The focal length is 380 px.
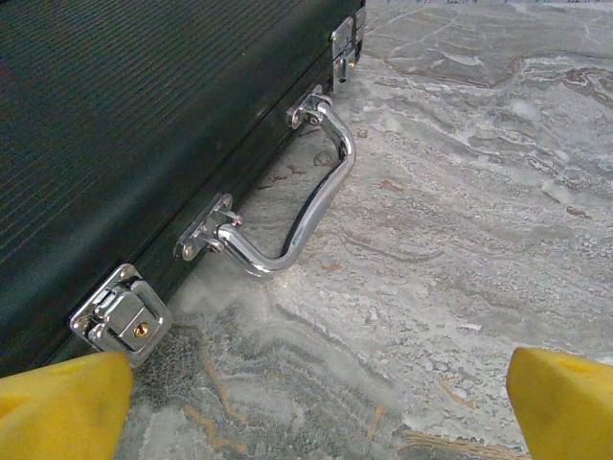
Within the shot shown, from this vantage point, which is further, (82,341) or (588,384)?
(82,341)

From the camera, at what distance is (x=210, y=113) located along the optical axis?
0.156m

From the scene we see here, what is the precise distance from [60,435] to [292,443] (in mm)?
88

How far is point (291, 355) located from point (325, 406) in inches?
0.97

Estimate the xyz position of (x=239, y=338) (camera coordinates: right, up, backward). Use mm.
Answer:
(-31, -47, -163)

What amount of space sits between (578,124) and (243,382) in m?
0.253

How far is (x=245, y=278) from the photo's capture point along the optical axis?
0.181 m

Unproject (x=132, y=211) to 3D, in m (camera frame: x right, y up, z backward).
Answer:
(-0.062, 0.007, -0.131)

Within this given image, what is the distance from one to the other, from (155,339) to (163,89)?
4.19 inches

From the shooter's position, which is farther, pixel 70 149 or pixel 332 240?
pixel 332 240

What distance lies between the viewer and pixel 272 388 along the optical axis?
0.149 m

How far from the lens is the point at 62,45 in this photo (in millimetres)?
194

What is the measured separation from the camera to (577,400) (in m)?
0.070

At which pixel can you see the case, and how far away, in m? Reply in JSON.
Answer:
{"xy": [116, 126], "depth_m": 0.151}

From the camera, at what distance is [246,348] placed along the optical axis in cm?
16.0

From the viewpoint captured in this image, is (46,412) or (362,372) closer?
(46,412)

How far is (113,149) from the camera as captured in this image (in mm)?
142

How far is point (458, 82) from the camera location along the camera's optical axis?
272mm
